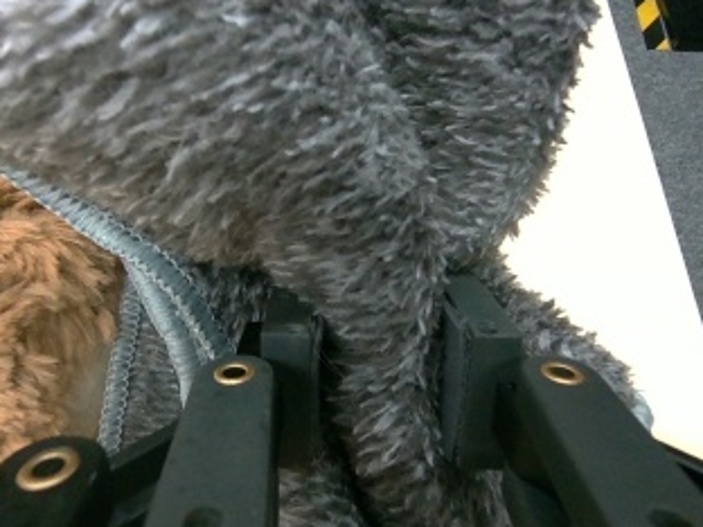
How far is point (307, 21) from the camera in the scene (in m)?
0.067

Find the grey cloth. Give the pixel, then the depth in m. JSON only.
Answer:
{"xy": [379, 287], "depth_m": 0.079}

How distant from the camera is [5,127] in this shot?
0.194ft

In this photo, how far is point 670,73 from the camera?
1.084 metres

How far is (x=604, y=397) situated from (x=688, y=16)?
1420 mm

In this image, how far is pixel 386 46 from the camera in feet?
0.262

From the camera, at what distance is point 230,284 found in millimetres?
87

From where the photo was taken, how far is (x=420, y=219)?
80mm

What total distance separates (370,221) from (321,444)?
0.040 meters

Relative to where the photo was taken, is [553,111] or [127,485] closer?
[127,485]

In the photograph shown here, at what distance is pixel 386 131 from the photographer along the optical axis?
0.076 metres

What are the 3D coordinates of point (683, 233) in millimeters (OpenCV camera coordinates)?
(585, -54, 890)

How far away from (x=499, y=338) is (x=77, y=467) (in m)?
0.058

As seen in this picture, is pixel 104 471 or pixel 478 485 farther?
pixel 478 485

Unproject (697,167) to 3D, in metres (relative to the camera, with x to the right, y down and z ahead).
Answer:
(0.654, -0.182, 0.956)

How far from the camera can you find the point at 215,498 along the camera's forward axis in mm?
48

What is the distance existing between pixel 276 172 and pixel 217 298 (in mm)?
29
